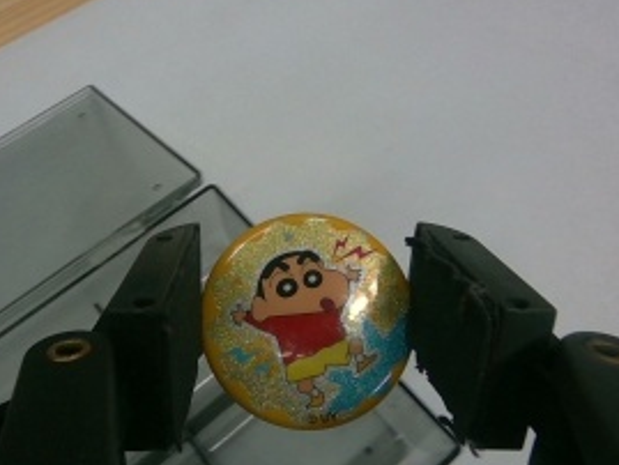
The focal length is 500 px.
is the round badge at pixel (x=304, y=321) nearer to camera compared to the open case at pixel (x=3, y=270)
Answer in JSON.

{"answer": true}

Tell me the distance from the viewpoint to point (x=344, y=65). Use inches. Answer in JSON.

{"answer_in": 11.0}

What's the length of the vector from the round badge at pixel (x=304, y=321) to the open case at pixel (x=3, y=270) (inches)? Answer in JSON.

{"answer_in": 7.5}

